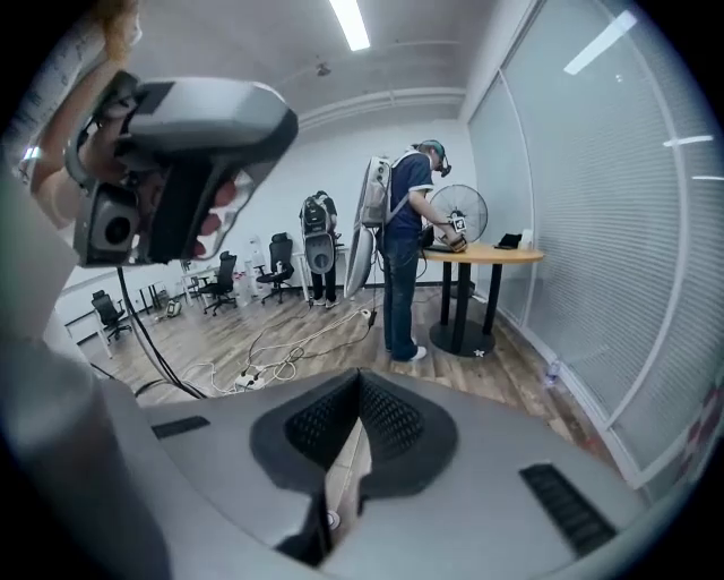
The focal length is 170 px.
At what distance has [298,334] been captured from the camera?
1.648 m

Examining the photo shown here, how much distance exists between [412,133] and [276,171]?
2.457 m

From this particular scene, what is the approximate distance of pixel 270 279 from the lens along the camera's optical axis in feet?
8.521

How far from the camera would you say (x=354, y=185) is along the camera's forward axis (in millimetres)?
2443

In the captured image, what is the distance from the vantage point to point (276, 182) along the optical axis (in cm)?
272.9

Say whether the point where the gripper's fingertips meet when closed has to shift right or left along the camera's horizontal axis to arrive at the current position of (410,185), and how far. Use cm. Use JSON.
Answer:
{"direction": "right", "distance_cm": 26.3}

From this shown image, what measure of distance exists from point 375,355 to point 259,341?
1176 millimetres

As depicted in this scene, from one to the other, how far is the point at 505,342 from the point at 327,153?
135.54 inches

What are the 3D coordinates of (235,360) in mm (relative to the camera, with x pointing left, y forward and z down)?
(1114, 1239, 658)

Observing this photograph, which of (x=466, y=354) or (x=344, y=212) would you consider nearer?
(x=466, y=354)

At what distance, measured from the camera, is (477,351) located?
110.7 centimetres

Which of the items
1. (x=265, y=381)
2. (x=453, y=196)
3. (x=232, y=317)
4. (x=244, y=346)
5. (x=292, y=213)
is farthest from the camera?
(x=292, y=213)

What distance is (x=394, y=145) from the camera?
2106mm

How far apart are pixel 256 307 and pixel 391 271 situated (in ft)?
8.104

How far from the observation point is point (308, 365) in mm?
1204

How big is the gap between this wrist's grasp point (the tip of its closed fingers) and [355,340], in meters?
1.451

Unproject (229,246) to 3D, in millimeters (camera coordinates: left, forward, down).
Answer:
(3090, 3335, -935)

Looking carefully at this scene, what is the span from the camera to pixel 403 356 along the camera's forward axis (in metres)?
1.148

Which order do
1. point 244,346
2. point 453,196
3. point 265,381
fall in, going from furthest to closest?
point 453,196, point 244,346, point 265,381

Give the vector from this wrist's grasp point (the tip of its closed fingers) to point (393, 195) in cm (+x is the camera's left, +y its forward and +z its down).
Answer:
(-18.1, 76.8, -55.9)

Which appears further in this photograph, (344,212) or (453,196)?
(344,212)

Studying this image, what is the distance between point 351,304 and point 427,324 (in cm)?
108.6

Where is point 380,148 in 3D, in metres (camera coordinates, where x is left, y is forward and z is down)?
(-0.288, 2.175, -2.092)

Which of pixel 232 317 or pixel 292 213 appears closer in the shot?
pixel 232 317

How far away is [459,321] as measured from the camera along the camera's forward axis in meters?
1.076

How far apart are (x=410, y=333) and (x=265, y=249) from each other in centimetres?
323.0

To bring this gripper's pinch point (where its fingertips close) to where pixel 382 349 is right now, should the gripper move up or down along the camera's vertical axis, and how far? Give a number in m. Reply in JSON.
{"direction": "down", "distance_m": 0.457}
